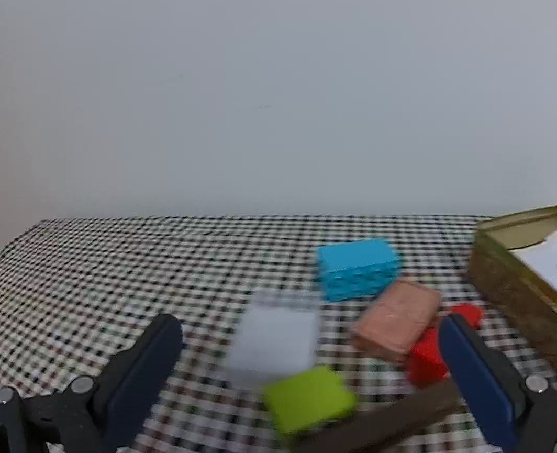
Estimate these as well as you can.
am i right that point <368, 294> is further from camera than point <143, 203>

no

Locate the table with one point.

<82, 265>

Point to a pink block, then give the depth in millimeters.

<397, 321>, 203 mm

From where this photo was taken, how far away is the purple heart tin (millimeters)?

no purple heart tin visible

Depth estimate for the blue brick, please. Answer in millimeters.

245 mm

